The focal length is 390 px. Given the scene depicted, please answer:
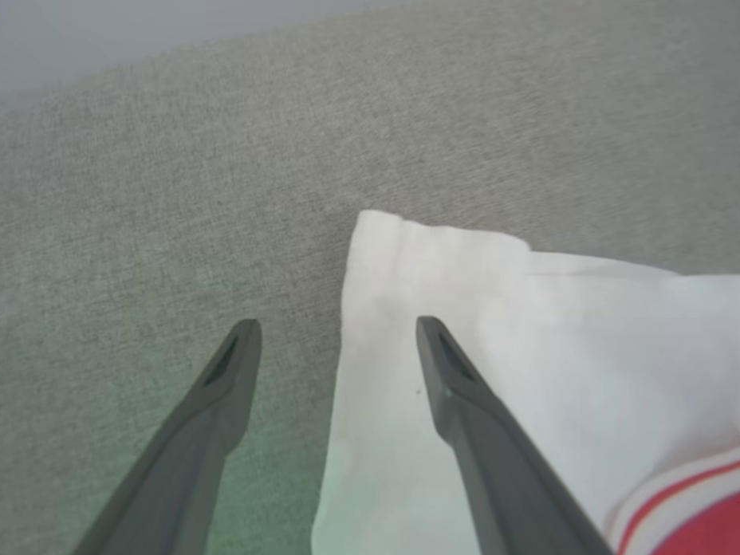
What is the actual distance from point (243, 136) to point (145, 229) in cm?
5.4

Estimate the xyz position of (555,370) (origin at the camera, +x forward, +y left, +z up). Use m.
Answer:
(0.143, -0.065, -0.033)

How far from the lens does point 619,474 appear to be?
0.135 m

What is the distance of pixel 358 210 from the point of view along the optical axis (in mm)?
154

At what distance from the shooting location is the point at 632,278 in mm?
155

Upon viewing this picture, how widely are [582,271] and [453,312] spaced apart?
2.25 inches

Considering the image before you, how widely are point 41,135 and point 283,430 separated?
0.158 meters

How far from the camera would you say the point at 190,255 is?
5.68 inches

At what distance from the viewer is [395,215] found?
14.6 cm

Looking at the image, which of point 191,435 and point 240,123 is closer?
point 191,435

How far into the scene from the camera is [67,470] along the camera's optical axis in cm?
12.5

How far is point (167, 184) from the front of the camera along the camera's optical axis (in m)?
0.151

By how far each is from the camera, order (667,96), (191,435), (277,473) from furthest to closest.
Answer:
(667,96)
(277,473)
(191,435)

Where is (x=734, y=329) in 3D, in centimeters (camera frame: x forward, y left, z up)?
(15.2, -13.6, -2.0)

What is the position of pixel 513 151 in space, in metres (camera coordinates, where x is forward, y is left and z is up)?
(0.167, -0.060, 0.053)

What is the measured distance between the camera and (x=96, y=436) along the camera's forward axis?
128mm

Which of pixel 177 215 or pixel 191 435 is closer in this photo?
pixel 191 435

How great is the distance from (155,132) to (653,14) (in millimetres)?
251

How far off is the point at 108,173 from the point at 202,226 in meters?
0.047

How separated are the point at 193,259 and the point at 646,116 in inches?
8.14

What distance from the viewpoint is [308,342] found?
14.0 cm

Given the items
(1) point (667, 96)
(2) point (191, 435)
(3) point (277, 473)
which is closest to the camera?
(2) point (191, 435)
